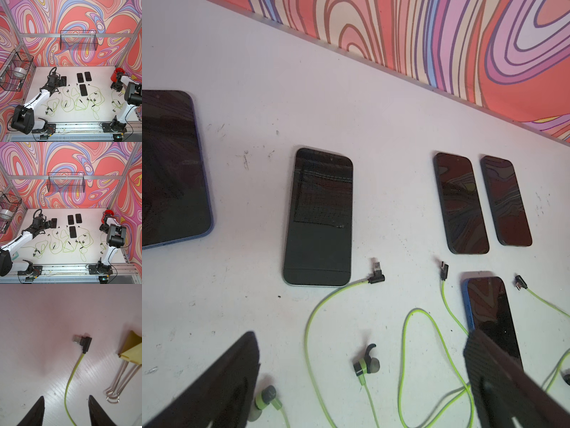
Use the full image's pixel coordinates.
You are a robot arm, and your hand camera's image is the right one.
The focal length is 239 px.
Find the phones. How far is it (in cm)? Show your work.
Location: (153, 167)
Opposite edges: (150, 90), (163, 244)
Size in the image = sqrt((163 - 150)^2 + (244 - 90)^2) = 155 px
True size ≈ 14.9 cm
Depth = focal length * true size / size in the image = 239 * 14.9 / 155 = 23.0 cm
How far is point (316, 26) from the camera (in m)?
0.38
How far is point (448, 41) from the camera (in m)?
0.40
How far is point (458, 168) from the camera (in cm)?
37.6
